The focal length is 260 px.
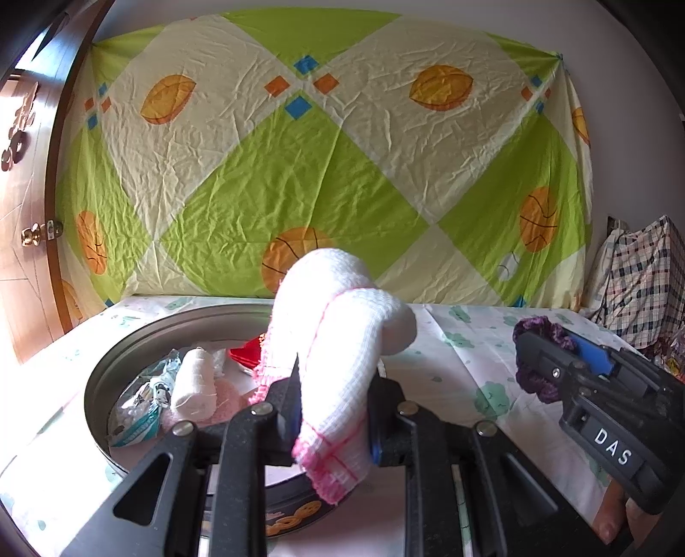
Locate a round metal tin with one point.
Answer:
(103, 381)

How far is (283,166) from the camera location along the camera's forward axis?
0.413m

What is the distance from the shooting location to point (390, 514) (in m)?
0.129

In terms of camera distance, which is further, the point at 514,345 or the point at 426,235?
the point at 426,235

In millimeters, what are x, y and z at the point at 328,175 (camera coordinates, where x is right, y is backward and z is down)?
(-11, -421, -204)

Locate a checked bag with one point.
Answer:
[638, 283]

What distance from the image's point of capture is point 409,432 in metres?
0.071

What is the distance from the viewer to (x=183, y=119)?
0.367 metres

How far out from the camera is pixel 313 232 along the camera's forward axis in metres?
0.456

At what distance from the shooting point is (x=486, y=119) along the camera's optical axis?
0.379m

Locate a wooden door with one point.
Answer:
[26,193]

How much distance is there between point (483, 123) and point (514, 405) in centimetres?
50.5

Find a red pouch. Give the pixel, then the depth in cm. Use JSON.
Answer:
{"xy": [248, 356], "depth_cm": 20.2}

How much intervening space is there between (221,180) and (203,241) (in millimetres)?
123

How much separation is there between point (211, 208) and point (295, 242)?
0.175 metres

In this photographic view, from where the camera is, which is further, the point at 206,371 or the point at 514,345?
the point at 514,345

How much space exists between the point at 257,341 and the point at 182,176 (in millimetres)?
400

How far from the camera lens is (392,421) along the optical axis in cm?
7.7

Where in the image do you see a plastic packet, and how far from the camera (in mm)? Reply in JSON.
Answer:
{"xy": [146, 407], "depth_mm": 147}

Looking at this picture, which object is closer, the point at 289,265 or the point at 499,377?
the point at 499,377

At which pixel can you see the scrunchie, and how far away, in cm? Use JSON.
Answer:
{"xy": [532, 325], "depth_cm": 13.3}

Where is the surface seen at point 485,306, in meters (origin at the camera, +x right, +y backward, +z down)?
(0.334, -0.512, 0.031)

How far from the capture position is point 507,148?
0.398 meters
